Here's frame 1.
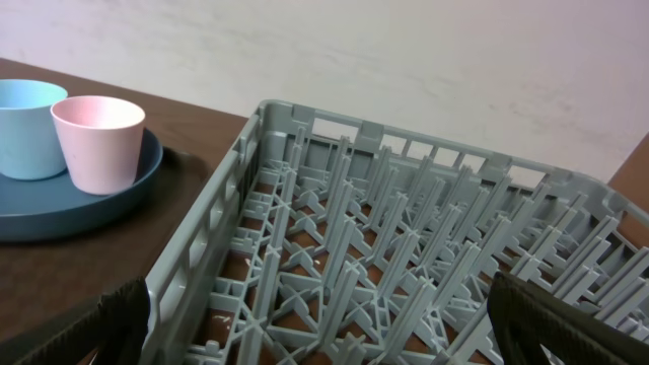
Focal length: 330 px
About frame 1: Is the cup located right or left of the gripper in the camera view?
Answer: left
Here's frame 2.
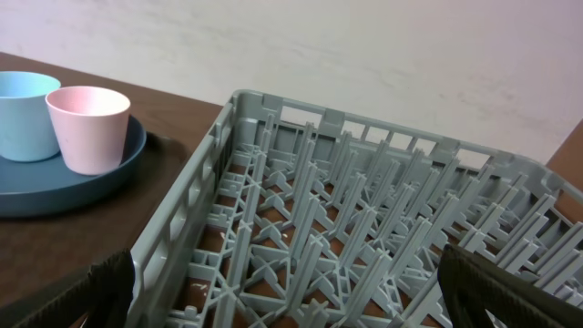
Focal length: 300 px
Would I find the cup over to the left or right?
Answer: left
